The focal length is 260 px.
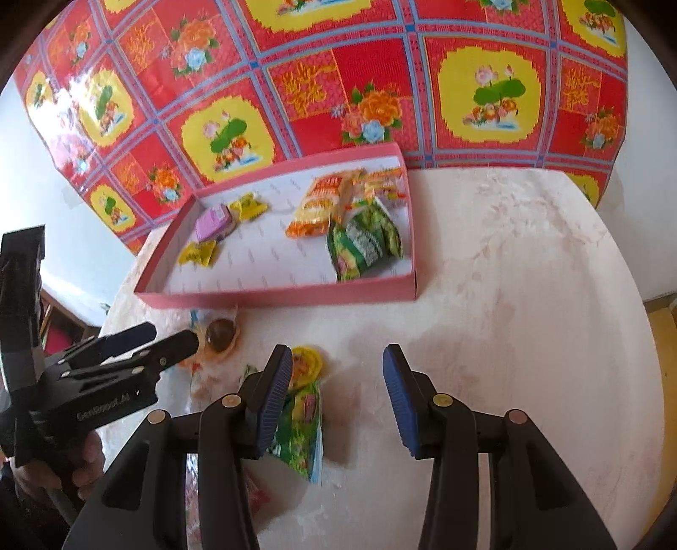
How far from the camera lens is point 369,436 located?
0.13 m

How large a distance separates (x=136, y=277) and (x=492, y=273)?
0.42 metres

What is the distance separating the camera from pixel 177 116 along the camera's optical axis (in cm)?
21.2

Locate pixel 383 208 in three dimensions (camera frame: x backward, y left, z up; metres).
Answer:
(-0.194, -0.035, 0.059)

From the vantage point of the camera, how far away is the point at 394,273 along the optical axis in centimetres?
18.4

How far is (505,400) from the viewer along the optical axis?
11.6cm

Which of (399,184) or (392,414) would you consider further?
(399,184)

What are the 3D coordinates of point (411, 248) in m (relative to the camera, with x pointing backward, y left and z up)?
(-0.191, -0.055, 0.027)

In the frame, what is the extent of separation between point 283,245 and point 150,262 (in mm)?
169

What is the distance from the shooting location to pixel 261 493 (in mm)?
118

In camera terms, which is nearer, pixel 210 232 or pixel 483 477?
pixel 483 477

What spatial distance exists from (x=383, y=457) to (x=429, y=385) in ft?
0.22

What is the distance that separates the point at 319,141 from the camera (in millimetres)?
249

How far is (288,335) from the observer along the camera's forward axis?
0.592ft

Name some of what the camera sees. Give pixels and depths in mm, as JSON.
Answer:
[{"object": "green snack bag", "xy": [299, 427], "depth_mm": 116}]

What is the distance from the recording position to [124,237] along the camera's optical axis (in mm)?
387

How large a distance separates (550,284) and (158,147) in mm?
437
